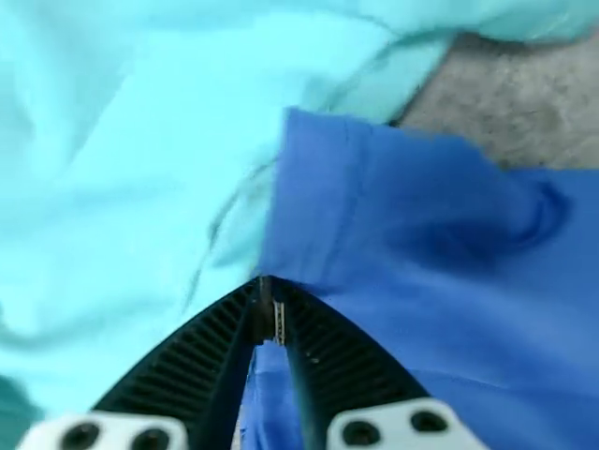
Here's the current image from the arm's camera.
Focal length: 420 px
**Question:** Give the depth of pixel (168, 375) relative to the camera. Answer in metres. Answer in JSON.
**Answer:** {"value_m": 0.090}

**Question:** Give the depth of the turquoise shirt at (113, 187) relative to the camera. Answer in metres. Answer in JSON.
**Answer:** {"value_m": 0.121}

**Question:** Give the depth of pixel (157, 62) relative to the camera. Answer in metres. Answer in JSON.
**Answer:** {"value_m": 0.106}

